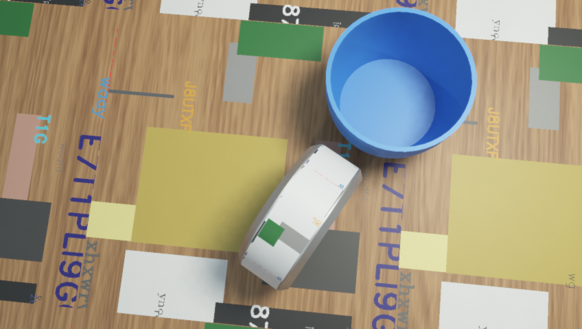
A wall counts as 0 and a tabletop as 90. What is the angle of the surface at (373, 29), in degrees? 4°
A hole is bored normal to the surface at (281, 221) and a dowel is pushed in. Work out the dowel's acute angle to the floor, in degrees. 76°
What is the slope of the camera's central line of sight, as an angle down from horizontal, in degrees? 80°
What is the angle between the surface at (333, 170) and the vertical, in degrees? 47°
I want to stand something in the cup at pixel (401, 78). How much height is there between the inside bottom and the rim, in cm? 5.7 cm
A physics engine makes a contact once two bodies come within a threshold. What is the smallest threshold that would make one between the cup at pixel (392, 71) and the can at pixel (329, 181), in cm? 1.2 cm
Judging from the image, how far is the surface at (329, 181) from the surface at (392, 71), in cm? 12.3 cm
